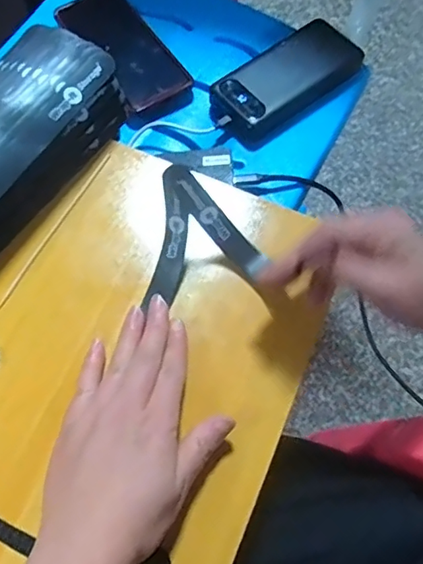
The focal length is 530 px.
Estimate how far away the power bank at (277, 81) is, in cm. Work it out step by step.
Opposite edges: (211, 116), (336, 29)
True size ≈ 15.9 cm
Apparent size = √((336 − 211)² + (116 − 29)²) = 152 px
Distance from the camera = focal length × true size / apparent size = 530 × 15.9 / 152 = 55.4 cm
